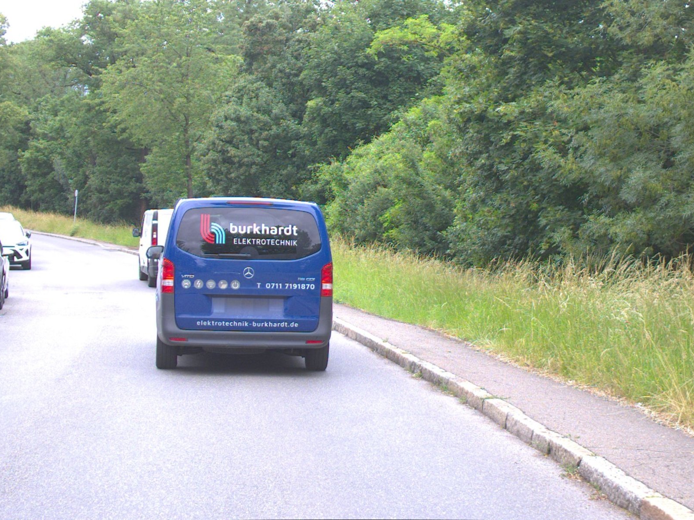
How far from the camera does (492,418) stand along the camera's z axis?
12.6m

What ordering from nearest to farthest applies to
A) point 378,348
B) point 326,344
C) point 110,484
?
point 110,484 → point 326,344 → point 378,348

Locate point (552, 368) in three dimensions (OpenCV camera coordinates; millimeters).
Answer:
(2298, 1213, 16647)

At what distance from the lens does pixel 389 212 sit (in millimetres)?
42534

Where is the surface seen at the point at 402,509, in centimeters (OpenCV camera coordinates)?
(31, 139, 829)

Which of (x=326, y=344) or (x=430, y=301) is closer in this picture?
(x=326, y=344)

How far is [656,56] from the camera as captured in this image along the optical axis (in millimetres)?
26927

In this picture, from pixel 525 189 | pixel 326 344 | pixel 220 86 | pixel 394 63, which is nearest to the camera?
pixel 326 344

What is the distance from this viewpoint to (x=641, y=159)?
25662 mm

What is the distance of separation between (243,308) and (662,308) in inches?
161

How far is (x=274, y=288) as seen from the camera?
14852 mm

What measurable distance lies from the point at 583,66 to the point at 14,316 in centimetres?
1103

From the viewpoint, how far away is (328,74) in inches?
2345

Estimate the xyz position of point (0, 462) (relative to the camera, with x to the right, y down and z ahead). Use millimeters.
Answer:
(-2311, 1345, 9932)

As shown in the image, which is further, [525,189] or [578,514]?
[525,189]

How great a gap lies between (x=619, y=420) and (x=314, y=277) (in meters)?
4.07

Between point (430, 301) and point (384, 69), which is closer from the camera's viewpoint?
point (430, 301)

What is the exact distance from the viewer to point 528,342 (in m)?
18.0

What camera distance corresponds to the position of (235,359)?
14981mm

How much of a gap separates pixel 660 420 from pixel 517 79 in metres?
17.1

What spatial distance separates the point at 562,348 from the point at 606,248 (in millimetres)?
10515

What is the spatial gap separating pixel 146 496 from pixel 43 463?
1.44 metres

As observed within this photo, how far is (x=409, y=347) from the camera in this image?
1873cm
